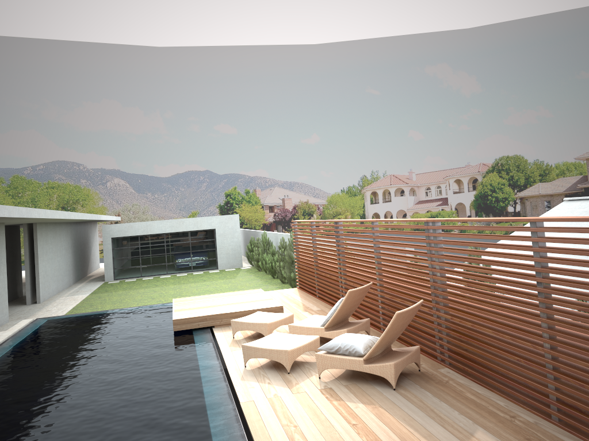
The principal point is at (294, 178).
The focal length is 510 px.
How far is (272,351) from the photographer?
6327 millimetres

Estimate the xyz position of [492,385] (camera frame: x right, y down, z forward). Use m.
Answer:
(2.03, 2.13, 5.21)

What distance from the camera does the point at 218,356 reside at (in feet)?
23.7

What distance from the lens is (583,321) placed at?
12.7ft

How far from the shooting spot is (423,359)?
6313 millimetres

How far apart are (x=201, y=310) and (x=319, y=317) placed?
2.71 m

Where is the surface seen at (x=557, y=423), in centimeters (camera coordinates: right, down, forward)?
(219, 205, 423)

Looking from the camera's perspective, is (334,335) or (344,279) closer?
(334,335)

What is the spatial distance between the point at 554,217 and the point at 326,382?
3137mm

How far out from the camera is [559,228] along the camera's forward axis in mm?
4102

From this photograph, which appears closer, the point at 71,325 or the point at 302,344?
the point at 302,344

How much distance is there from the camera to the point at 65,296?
2040 cm

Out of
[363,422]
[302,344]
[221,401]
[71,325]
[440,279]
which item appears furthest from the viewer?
[71,325]

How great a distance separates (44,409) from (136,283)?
17859 millimetres

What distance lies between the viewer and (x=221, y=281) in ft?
68.9

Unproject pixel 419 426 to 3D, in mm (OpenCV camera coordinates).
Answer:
(1090, 2179, 4451)

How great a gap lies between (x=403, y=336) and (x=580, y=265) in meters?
3.61

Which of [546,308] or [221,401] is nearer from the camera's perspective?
[546,308]

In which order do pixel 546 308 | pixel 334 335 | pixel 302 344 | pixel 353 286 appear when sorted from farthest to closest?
pixel 353 286, pixel 334 335, pixel 302 344, pixel 546 308

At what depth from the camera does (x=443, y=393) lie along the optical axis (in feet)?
16.9

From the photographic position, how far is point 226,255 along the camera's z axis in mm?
26354

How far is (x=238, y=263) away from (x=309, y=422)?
2208cm

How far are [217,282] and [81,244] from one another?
36.6ft
